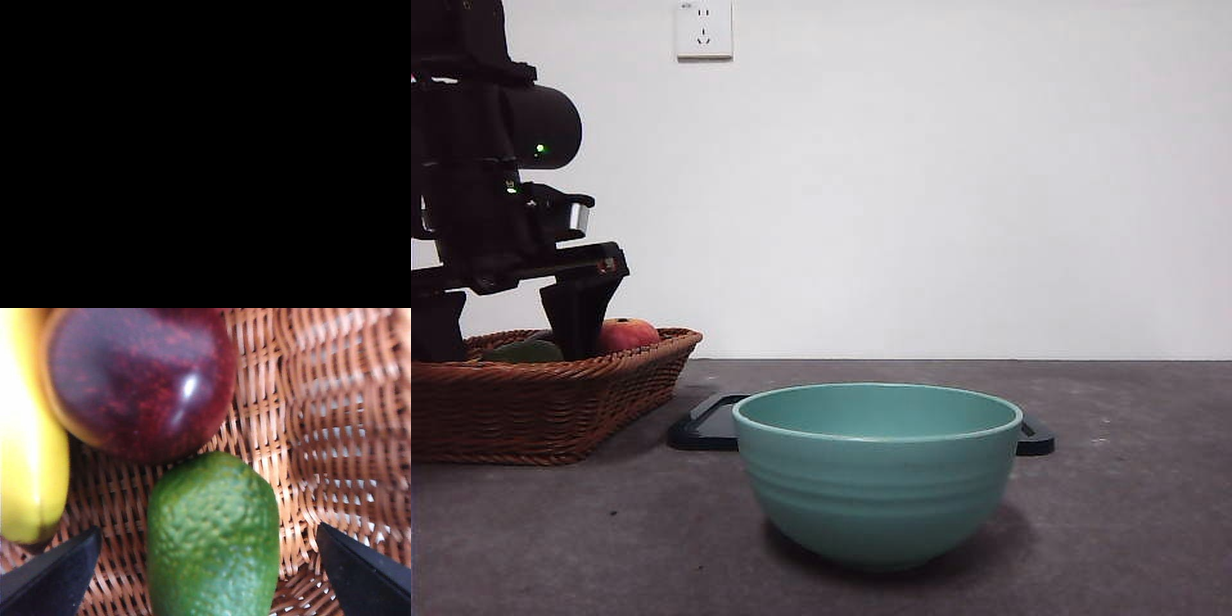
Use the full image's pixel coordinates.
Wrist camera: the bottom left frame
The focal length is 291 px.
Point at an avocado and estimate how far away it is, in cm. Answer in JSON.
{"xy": [215, 539], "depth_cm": 9.5}
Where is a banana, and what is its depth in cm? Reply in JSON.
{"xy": [29, 436], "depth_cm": 10.8}
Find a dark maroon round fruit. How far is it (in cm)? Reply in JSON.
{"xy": [138, 378], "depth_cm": 8.7}
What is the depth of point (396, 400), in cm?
10.3
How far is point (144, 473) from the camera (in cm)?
15.5
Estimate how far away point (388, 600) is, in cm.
7.9
